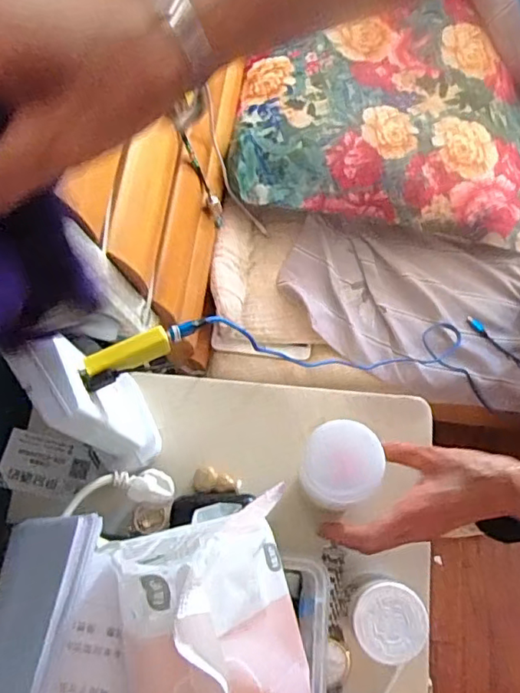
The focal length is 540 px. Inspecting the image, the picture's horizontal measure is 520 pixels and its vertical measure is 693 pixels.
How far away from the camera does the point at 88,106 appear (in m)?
0.173

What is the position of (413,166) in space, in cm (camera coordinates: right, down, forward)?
(19.9, -23.3, 70.2)

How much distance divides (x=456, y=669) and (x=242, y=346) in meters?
0.760

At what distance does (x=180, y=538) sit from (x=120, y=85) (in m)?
0.237

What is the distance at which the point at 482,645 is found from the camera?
39.55 inches

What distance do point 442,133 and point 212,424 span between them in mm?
501

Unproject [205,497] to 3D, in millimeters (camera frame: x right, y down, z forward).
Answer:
(-47, 132, 473)

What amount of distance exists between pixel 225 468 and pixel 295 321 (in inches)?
11.06

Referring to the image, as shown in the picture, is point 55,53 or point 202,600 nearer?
point 55,53

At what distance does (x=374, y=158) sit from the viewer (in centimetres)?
69.9

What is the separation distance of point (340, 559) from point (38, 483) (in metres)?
0.281

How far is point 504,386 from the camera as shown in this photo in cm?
68.6

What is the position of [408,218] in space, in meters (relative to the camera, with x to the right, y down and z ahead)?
(0.195, -0.169, 0.711)

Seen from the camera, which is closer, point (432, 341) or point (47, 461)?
point (47, 461)

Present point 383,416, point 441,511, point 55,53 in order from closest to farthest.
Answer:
point 55,53, point 441,511, point 383,416

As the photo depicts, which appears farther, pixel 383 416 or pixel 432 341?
pixel 432 341

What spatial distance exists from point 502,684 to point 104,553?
0.951m

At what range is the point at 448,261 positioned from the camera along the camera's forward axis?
2.423 ft

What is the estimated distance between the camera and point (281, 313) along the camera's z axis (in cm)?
72.4

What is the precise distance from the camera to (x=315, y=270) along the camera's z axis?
0.739 metres

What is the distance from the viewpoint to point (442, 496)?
1.294 feet

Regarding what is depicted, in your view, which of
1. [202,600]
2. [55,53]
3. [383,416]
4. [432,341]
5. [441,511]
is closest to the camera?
[55,53]

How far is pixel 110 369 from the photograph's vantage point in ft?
1.259
